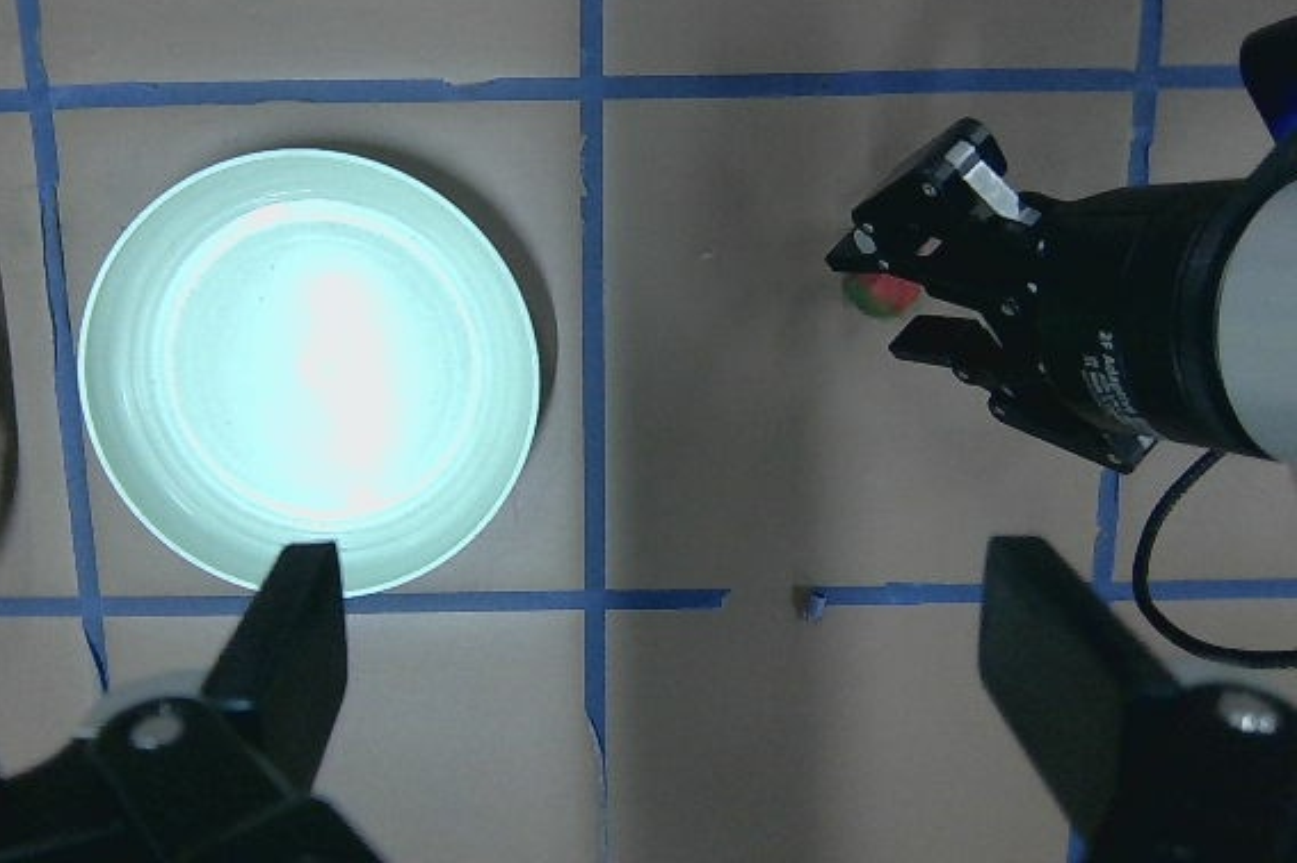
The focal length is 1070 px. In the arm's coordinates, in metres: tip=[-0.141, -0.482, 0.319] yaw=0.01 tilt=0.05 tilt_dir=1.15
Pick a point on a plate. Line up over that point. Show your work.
Plate: pixel (309, 366)
Where the gripper would land: (612, 282)
Error right in the picture ~ -0.135 m
Error up in the picture ~ -0.034 m
Picture right, in the arm's axes = (cos(yaw), sin(yaw)) = (cos(0.01), sin(0.01)) = (1.000, 0.010)
Picture up, in the arm's axes = (-sin(yaw), cos(yaw)) = (-0.010, 1.000)
Move = error right * picture right + error up * picture up = -0.135 * (1.000, 0.010) + (-0.034) * (-0.010, 1.000) = (-0.135, -0.035) m
Goal = tip + move = (-0.141, -0.482) + (-0.135, -0.035) = (-0.276, -0.517) m
Length of the move = sqrt((-0.135)**2 + (-0.035)**2) = 0.139 m
Already lined up (within 0.02 m)? 0.139 >= 0.02, so no
